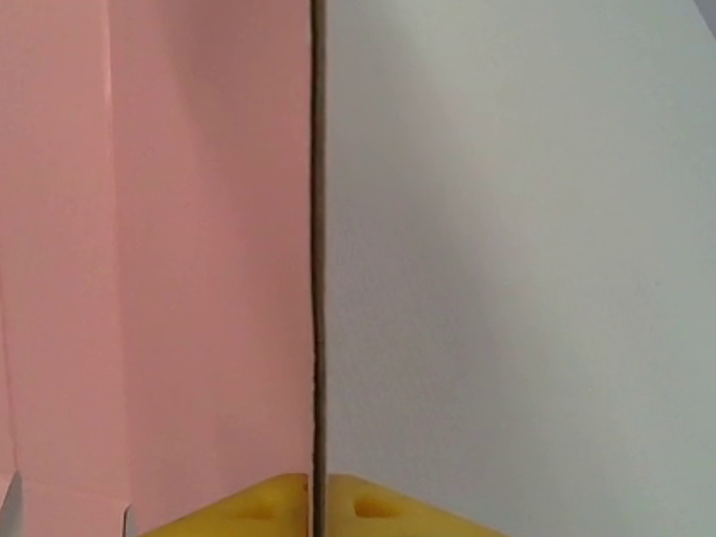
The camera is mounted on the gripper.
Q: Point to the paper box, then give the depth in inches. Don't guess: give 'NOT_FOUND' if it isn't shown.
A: column 45, row 181, 7 inches
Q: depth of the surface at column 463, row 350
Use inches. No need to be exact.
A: ~12 inches.
